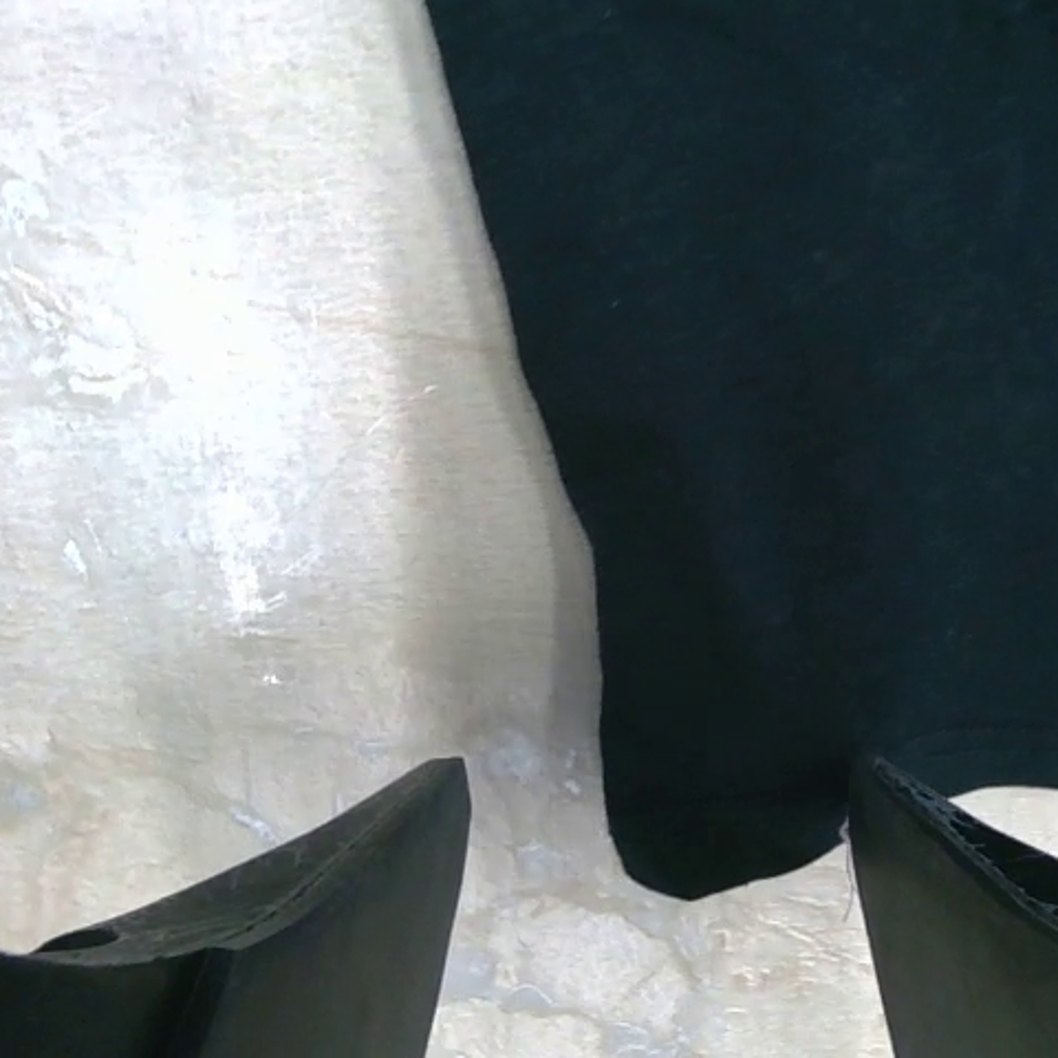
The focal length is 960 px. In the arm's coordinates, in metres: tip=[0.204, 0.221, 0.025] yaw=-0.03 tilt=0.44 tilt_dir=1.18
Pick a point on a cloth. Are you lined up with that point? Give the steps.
Cloth: pixel (1048, 307)
Where the gripper would land: (643, 731)
Offset right in the picture ~ 0.064 m
Offset up in the picture ~ 0.068 m
Picture right, in the arm's axes = (cos(yaw), sin(yaw)) = (cos(-0.03), sin(-0.03)) = (1.000, -0.030)
Picture up, in the arm's axes = (-sin(yaw), cos(yaw)) = (0.030, 1.000)
Move = offset right * picture right + offset up * picture up = 0.064 * (1.000, -0.030) + 0.068 * (0.030, 1.000) = (0.066, 0.066) m
Target = tip + move = (0.204, 0.221) + (0.066, 0.066) = (0.270, 0.287) m
Length of the move = sqrt(0.066**2 + 0.066**2) = 0.093 m
Lined up (within 0.02 m)? 0.093 >= 0.02, so no
